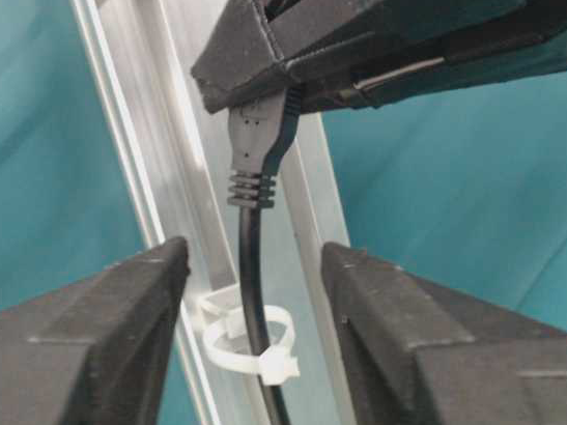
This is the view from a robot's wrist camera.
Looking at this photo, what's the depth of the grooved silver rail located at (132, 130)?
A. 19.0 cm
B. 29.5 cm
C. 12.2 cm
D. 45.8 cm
A
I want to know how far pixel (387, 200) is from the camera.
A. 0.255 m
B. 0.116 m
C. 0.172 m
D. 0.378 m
A
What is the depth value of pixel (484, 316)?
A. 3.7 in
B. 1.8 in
A
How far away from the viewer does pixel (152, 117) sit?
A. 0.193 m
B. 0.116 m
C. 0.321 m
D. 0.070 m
A
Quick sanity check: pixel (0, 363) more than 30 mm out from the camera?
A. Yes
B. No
A
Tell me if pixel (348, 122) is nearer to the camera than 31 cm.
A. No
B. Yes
B
